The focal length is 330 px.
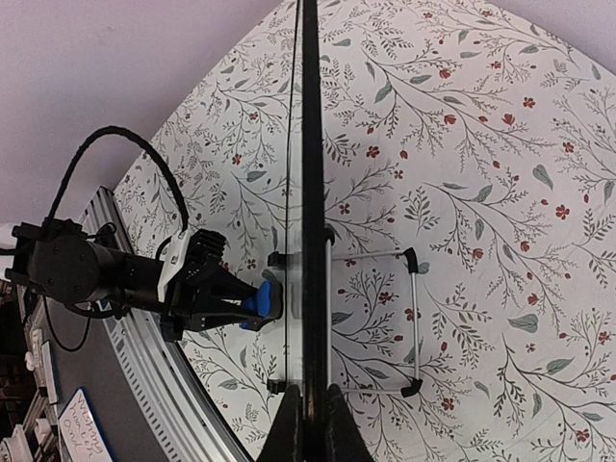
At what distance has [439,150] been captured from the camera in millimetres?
356

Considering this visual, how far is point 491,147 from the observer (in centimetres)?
33.0

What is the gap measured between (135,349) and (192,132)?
391 mm

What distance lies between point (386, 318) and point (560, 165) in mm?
265

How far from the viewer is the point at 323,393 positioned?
0.07m

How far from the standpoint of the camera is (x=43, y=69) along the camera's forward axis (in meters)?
0.40

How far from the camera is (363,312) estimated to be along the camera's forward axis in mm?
348

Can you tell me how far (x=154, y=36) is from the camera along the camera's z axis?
0.50m

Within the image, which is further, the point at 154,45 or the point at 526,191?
the point at 154,45

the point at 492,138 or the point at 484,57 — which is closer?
the point at 492,138

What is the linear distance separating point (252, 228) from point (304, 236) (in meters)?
0.36

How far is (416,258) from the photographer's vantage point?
33.8 centimetres

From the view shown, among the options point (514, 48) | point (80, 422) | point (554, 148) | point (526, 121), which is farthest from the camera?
point (80, 422)

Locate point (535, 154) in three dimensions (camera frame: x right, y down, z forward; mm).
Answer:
(257, -85, 306)

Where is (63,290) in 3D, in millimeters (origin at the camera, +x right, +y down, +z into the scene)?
(-207, 51, 219)

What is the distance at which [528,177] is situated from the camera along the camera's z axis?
30.5 centimetres

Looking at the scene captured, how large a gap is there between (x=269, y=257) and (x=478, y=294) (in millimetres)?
238

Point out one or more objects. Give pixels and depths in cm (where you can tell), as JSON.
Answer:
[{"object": "wire stand", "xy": [413, 318]}, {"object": "small handwritten card", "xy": [83, 423], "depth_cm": 49.3}]
